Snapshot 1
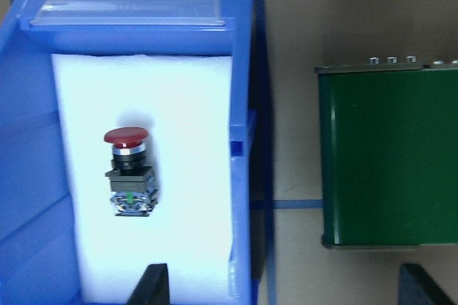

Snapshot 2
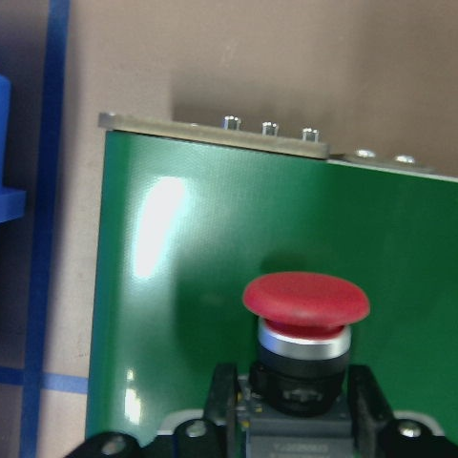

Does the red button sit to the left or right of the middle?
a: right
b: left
a: right
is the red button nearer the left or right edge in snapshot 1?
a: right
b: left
b: left
